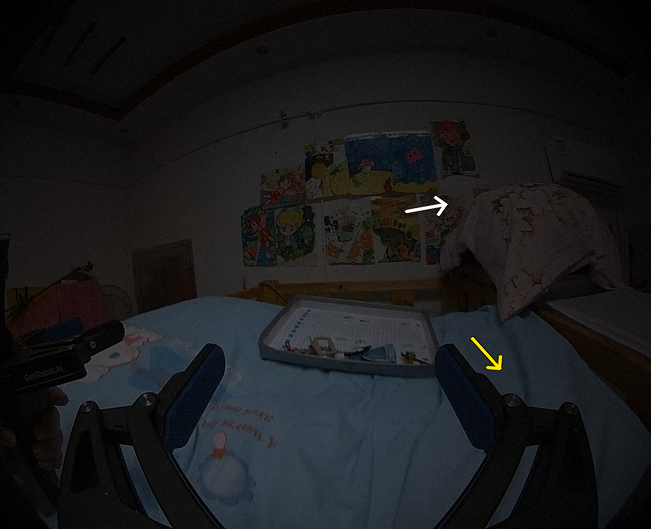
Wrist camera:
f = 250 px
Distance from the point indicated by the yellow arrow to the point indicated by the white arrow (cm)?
109.0
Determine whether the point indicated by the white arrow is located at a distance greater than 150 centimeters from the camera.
No.
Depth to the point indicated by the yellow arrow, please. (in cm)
30.0
